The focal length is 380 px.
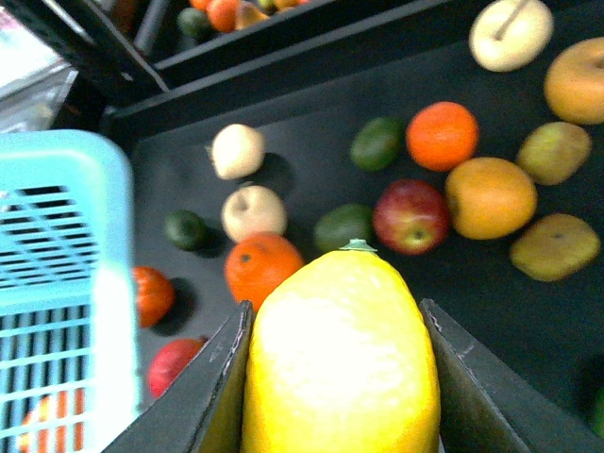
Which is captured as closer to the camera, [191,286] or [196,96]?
[191,286]

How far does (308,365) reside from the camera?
3.03 inches

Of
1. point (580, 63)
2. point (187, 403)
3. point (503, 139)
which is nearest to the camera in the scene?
point (187, 403)

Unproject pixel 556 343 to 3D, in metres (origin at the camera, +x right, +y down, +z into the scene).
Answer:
(0.238, 0.105, 0.349)

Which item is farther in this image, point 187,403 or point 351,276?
point 351,276

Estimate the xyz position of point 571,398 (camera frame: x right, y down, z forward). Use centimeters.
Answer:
(23.6, 14.7, 32.6)

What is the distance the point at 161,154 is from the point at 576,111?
668 mm

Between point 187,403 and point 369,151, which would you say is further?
point 369,151

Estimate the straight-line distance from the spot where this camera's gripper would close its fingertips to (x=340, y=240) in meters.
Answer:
0.348

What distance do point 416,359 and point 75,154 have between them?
0.714 ft

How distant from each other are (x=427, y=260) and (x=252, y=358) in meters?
0.379

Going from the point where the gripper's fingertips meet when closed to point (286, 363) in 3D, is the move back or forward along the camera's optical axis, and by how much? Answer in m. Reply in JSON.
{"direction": "back", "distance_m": 0.022}

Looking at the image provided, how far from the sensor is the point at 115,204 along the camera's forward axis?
20.1 centimetres

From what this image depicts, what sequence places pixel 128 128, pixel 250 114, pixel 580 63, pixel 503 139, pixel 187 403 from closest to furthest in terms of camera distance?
1. pixel 187 403
2. pixel 580 63
3. pixel 503 139
4. pixel 250 114
5. pixel 128 128

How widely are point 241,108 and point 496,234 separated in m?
0.501

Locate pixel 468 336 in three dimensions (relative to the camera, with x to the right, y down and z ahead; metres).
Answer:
(0.036, 0.023, 0.080)

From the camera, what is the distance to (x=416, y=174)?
48.5 centimetres

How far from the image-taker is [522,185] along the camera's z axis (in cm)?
36.9

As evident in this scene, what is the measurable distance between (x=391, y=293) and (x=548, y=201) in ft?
1.334

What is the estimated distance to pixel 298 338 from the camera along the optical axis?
8.0cm

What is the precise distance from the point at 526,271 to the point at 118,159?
0.371 metres

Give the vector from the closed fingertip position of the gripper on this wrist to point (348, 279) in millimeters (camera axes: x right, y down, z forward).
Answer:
(3, -11, -13)

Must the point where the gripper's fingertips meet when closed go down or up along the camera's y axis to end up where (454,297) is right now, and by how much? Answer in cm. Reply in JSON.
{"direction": "down", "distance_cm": 4.9}

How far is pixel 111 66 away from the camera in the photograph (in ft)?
2.324

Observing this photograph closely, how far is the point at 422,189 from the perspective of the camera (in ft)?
1.327

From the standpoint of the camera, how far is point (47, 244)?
0.916ft

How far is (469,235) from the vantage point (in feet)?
1.302
